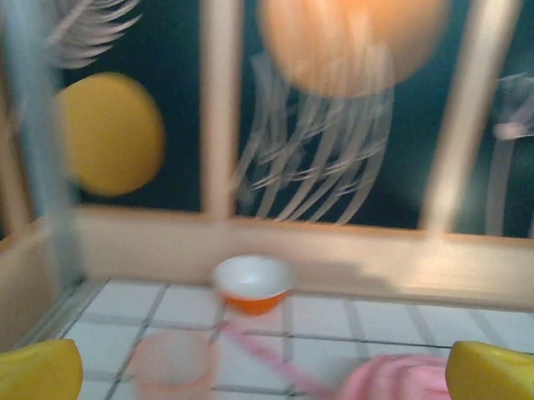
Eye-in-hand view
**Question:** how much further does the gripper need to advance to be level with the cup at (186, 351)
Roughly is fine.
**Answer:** 19 centimetres.

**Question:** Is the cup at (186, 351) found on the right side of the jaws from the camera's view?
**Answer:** No.

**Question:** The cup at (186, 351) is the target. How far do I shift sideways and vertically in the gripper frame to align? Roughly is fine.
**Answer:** 7 centimetres to the left, 19 centimetres down.

